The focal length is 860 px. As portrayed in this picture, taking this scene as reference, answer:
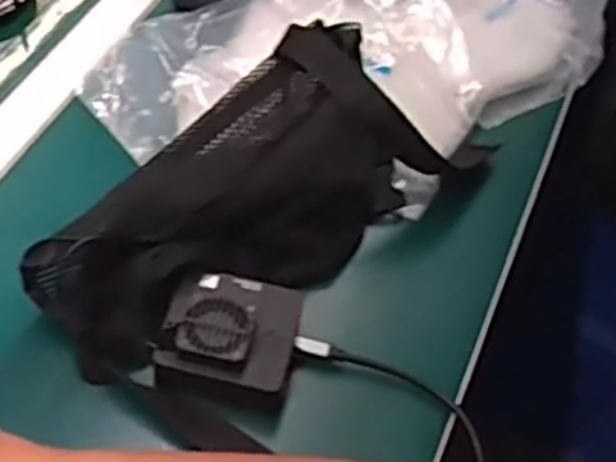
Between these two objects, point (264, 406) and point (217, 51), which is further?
point (217, 51)

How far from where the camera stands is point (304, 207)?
531 mm

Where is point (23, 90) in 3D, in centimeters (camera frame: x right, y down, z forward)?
(-21.6, -10.7, 63.6)

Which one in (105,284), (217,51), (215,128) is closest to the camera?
(105,284)

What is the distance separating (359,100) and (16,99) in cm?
27.0

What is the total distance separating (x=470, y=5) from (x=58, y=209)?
0.345 metres

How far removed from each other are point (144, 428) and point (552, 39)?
16.44 inches

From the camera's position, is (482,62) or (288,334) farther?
(482,62)

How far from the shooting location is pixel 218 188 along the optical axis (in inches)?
19.39

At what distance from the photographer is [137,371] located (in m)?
0.494

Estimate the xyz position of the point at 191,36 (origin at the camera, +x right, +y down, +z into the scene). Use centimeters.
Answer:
(-9.2, -15.3, 67.0)

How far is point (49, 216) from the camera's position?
0.571 meters

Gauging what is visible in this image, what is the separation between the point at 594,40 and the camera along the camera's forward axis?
0.669 m

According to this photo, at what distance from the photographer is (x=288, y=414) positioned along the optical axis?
1.663 ft

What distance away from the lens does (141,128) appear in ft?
2.010

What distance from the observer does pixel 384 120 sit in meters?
0.546

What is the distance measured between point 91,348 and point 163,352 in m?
0.046

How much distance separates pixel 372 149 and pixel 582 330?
59.1cm

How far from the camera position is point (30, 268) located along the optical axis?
48.3 centimetres

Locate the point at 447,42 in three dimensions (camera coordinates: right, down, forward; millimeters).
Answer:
(104, -141, 655)

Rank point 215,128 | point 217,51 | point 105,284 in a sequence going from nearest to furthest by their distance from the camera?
point 105,284, point 215,128, point 217,51

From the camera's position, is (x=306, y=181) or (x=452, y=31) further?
(x=452, y=31)

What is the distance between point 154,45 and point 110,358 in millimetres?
265
